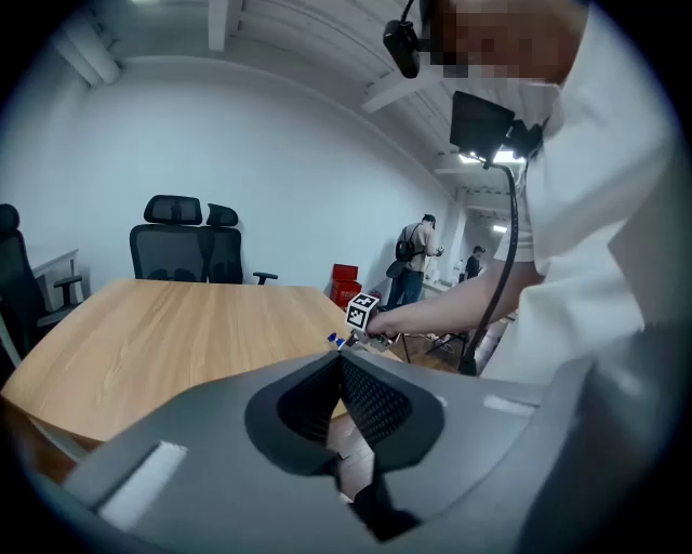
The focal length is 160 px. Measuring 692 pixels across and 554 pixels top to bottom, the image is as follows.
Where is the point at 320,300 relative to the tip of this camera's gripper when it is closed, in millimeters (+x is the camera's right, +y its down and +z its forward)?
(-130, 69, 683)

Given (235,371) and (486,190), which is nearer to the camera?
(235,371)

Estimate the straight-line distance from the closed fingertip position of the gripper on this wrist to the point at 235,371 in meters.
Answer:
0.35

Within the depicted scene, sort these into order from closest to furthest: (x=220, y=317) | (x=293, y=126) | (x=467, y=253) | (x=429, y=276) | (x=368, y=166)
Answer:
(x=220, y=317) → (x=293, y=126) → (x=368, y=166) → (x=429, y=276) → (x=467, y=253)

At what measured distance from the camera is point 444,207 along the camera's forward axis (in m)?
2.67

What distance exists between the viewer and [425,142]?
1.75 m

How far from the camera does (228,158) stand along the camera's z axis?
900 mm

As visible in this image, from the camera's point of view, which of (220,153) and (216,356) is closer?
(216,356)

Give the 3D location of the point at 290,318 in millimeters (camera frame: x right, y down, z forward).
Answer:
(-199, 157, 566)

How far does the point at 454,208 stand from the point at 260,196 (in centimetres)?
341.4

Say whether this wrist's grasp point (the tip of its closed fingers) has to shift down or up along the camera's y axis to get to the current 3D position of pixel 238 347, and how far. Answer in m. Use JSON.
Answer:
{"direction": "down", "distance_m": 0.134}

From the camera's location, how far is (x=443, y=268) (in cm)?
303.6

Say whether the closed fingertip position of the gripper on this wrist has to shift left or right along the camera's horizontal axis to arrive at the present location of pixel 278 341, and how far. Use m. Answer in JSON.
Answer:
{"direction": "left", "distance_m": 0.201}

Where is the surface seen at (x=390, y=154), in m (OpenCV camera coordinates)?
(0.539, -1.441, 1.645)

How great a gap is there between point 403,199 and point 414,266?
3.050 feet

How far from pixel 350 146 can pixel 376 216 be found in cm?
82.0

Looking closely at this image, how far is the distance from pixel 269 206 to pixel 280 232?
23.7 cm

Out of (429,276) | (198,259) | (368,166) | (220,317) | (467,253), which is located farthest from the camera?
(467,253)

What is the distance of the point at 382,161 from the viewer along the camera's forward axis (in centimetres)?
162.0

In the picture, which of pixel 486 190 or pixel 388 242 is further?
pixel 486 190

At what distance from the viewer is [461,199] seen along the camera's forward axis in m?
2.73

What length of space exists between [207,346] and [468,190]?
4297mm

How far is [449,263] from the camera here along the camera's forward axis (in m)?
2.99

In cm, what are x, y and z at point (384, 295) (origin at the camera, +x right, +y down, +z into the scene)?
(59.6, 31.3, 245.1)

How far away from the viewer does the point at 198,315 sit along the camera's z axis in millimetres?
418

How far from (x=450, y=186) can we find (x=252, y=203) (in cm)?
328.1

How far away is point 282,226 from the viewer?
4.372ft
